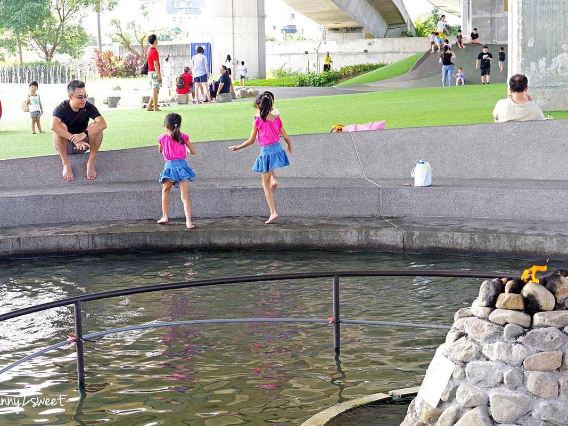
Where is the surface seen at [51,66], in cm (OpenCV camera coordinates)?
(-1657, -1045, 4969)

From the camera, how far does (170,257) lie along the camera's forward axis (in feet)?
28.2

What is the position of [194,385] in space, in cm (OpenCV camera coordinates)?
(-61, 118, 479)

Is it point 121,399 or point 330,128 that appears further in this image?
point 330,128

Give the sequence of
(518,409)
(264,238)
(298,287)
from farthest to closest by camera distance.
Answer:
(264,238)
(298,287)
(518,409)

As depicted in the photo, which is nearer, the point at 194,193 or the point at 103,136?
the point at 194,193

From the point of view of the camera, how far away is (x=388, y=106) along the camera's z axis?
16347 millimetres

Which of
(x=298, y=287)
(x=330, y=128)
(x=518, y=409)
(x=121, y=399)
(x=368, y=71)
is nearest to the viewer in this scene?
(x=518, y=409)

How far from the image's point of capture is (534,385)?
2728 millimetres

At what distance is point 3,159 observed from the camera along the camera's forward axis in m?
10.5

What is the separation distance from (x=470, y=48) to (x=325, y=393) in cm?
2818

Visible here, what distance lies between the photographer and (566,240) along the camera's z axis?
306 inches

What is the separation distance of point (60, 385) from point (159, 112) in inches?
545

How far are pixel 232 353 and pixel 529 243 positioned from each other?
4.15 metres

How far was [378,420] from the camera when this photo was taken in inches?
145

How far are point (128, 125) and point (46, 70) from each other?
3797cm

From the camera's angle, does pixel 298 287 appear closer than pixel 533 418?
No

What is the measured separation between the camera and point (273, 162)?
349 inches

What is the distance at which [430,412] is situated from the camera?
297 cm

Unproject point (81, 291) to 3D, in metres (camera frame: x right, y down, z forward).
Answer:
(-2.12, 0.81, 7.29)

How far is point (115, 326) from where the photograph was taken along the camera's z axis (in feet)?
20.1

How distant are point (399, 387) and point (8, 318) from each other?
2.57 meters

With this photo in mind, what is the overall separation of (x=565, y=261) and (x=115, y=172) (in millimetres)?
6537
